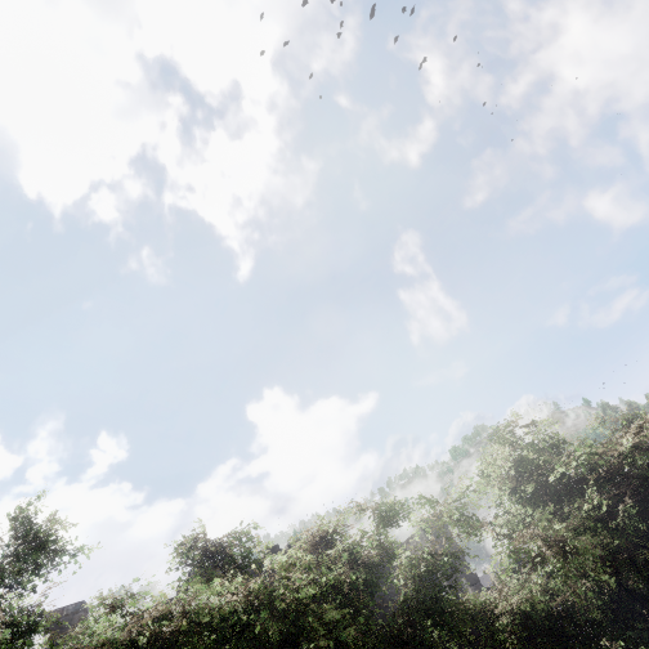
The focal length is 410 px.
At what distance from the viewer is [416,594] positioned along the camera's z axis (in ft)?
32.3

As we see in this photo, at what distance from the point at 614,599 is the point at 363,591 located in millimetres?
8366

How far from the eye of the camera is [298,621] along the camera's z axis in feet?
27.2

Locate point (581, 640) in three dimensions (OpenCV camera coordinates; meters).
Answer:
(8.31, 10.16, 13.93)

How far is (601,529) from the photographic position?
1165cm

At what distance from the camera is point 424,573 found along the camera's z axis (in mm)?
9952

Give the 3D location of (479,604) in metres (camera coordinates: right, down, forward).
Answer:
(4.95, 8.83, 13.66)

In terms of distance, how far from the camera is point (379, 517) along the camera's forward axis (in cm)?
1274

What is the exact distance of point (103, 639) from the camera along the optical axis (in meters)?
7.43

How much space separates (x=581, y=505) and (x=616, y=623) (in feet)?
11.5

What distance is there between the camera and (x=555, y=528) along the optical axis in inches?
469

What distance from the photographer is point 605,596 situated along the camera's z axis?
43.3ft

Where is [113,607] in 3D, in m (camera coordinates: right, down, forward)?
(-4.65, 6.28, 9.84)

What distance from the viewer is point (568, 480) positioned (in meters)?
16.0
